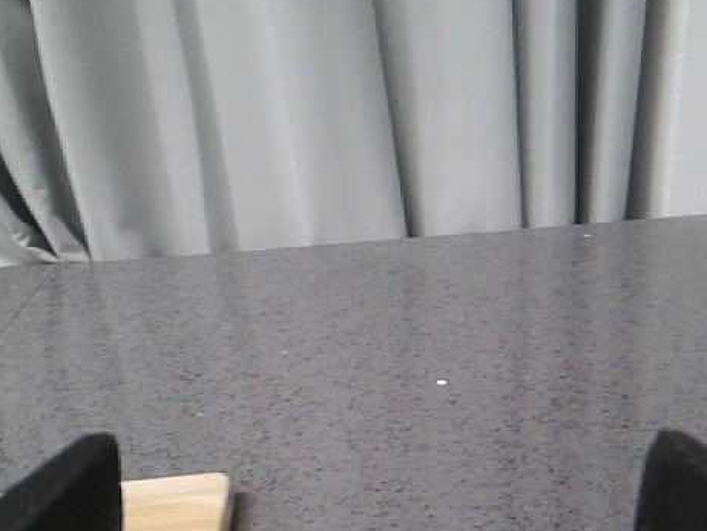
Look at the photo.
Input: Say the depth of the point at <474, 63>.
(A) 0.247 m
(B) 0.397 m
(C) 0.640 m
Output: (C) 0.640 m
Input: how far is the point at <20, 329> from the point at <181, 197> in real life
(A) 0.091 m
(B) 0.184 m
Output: (B) 0.184 m
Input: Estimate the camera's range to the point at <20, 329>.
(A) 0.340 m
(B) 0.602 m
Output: (B) 0.602 m
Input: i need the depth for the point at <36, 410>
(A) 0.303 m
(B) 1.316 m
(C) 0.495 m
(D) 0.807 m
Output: (C) 0.495 m
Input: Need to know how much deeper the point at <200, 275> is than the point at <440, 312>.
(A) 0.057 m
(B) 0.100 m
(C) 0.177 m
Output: (B) 0.100 m
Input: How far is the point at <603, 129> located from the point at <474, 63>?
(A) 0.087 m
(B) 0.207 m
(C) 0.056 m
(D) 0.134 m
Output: (D) 0.134 m
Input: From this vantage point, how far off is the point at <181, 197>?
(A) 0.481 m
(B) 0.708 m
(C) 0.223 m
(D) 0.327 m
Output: (B) 0.708 m
